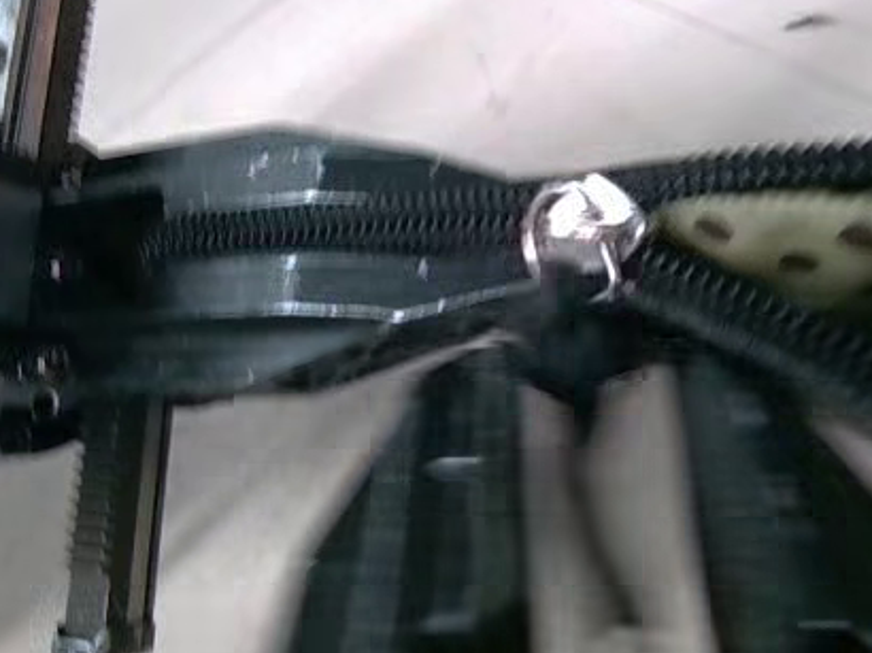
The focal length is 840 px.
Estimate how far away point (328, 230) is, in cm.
10.0
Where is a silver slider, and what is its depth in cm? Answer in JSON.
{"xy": [583, 224], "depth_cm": 8.2}
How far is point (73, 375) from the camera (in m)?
0.119
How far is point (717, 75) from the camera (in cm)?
24.4
